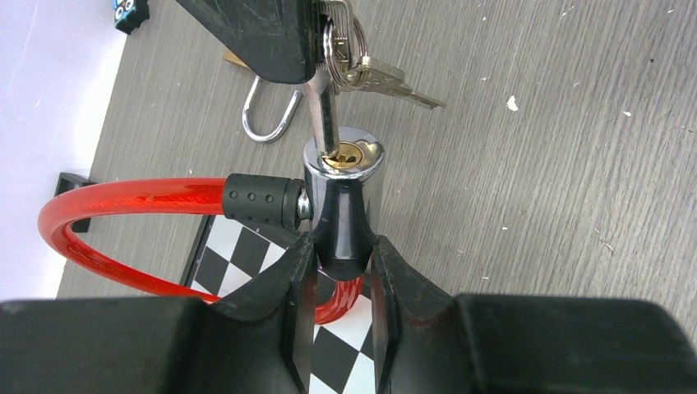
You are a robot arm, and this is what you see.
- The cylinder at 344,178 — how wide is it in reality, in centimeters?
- 2.2 centimeters
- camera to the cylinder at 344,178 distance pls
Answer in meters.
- 0.097 meters
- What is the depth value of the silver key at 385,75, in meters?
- 0.091 meters
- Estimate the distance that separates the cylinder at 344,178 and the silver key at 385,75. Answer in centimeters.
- 2.9 centimeters
